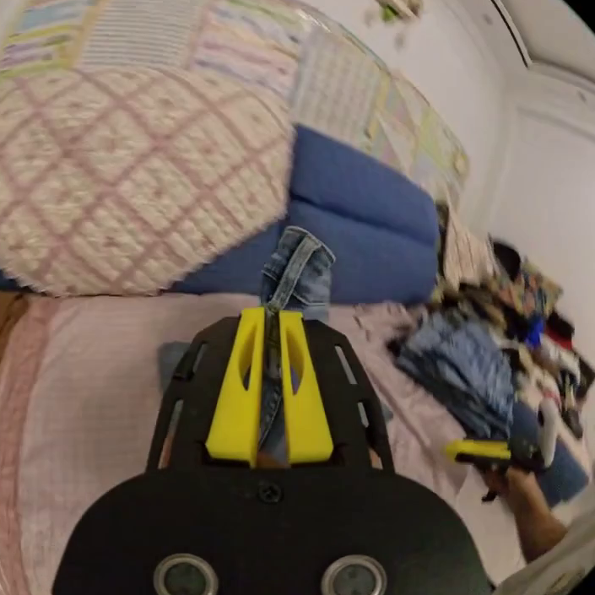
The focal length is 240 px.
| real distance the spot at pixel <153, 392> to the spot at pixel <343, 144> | 103.6 centimetres |
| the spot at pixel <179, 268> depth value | 56.9 centimetres |
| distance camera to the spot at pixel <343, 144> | 85.2 centimetres |
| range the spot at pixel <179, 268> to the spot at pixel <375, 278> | 78.1 centimetres |
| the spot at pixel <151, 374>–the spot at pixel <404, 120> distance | 195.8 centimetres |
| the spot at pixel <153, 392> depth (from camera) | 35.5 centimetres |
